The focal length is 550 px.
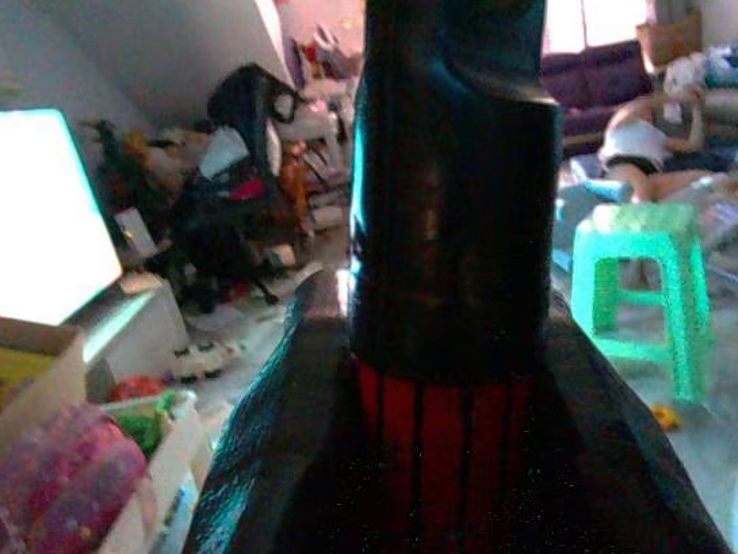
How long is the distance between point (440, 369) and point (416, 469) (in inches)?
0.49

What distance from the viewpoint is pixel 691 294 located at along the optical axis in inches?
49.41

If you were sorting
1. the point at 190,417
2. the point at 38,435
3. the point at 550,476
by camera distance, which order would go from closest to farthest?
the point at 550,476 → the point at 38,435 → the point at 190,417

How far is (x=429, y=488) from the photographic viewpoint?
64 mm

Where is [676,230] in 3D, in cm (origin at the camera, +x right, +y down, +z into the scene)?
(69.2, -10.4, 121.6)

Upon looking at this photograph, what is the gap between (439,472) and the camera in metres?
0.063

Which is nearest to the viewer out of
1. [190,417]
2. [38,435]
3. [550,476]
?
[550,476]

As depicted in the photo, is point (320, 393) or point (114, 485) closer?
point (320, 393)

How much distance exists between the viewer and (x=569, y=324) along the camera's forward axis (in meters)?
0.072

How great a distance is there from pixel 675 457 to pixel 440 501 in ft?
0.085

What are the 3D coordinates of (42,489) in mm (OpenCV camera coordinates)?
(-411, 268, 709)

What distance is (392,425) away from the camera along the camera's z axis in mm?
62

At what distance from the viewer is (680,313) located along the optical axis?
1.236m

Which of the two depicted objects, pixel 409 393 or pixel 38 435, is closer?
pixel 409 393

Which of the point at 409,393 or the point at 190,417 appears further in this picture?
the point at 190,417

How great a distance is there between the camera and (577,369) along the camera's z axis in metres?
0.064

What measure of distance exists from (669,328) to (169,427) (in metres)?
1.100

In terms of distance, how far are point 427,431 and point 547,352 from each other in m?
0.018

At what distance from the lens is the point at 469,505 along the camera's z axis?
6.4 centimetres

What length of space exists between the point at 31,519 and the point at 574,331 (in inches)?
32.19

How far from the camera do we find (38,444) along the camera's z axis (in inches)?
29.19

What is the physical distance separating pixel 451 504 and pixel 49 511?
0.807 metres

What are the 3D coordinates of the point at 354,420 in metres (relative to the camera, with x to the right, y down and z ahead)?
(-0.002, 0.016, 0.061)
